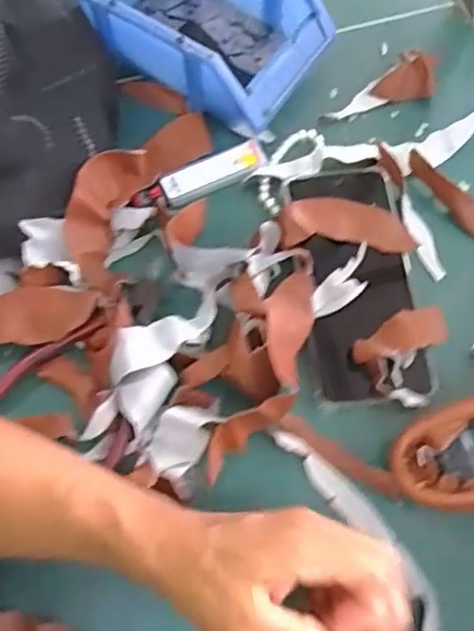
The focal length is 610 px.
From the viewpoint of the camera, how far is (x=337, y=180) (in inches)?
17.33

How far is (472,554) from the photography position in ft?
1.32

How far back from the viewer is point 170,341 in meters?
0.41

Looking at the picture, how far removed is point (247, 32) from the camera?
1.631 ft

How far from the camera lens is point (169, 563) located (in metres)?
0.31

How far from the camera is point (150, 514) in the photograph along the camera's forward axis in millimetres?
332

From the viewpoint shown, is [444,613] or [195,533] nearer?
[195,533]

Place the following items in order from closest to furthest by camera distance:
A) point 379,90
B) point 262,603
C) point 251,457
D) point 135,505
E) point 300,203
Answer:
point 262,603
point 135,505
point 251,457
point 300,203
point 379,90

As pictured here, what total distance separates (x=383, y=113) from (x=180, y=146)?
0.543ft

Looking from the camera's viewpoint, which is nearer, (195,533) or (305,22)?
(195,533)

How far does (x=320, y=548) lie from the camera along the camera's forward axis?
0.30 meters

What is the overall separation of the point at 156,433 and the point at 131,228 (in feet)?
0.47

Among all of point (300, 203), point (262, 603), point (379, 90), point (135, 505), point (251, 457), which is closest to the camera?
point (262, 603)

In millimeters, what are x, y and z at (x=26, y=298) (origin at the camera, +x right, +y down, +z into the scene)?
(-139, -12, 404)

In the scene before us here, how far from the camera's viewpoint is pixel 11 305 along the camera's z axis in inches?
15.90

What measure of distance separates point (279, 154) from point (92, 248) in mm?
158

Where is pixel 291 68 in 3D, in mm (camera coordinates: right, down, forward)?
(41, -187, 448)

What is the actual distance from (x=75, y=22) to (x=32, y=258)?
19.1 cm

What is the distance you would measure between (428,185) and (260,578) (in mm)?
298

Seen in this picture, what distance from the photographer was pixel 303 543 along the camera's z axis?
306mm

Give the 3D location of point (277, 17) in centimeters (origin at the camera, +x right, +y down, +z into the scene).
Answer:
(3.3, -24.6, 48.4)

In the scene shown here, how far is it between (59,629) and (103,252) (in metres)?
0.23
